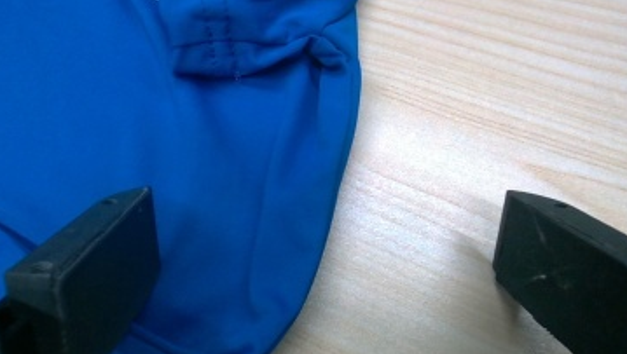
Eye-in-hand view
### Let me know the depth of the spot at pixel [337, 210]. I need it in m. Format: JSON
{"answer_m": 0.098}

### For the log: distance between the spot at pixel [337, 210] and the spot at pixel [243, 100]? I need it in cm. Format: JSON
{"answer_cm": 4.3}

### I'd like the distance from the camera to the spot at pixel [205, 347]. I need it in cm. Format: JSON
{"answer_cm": 8.0}

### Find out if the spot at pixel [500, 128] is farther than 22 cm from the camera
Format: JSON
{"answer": false}

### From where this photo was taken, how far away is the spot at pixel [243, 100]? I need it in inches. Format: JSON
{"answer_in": 4.4}

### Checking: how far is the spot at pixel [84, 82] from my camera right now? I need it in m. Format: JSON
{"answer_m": 0.119}

